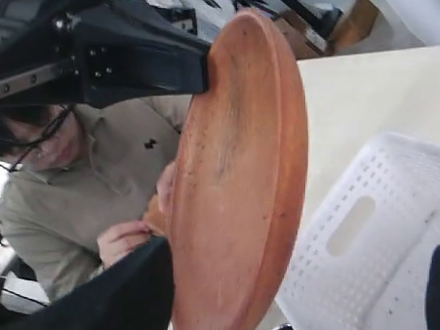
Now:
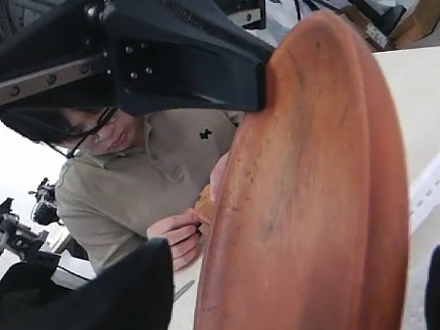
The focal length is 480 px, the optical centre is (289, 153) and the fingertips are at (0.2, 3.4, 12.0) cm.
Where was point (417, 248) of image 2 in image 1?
[345, 237]
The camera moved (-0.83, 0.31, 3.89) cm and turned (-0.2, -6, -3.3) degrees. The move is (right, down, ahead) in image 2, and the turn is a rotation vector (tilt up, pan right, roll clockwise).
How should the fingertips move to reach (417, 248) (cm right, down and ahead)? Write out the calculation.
In image 1: (345, 237)
Lens distortion: small
Corrected for the turn = (345, 237) rotated by (0.2, 6, 3.3) degrees = (392, 241)
Shift in x = 392 - 417 = -25 px
Pixels from centre = 392 - 289 = 103 px
Depth = (focal length × move right - pixels from centre × move ahead) / shift = (480 × (-0.83) - 103 × 3.89) / (-25) = (-398.4 - 400.67) / (-25) = -799.07 / (-25) = 32.0 cm
Right of the camera = (x - centre x) × depth / focal length = (417 - 289) × 32.0 / 480 = 8.5 cm
Down from the camera = (y - centre y) × depth / focal length = (248 - 153) × 32.0 / 480 = 6.3 cm
From the fingertips = (right, down, depth) - fingertips = (8.5, 6.3, 32.0) - (0.2, 3.4, 12.0) = (8.3, 2.9, 20.0) cm
Between the fingers? no
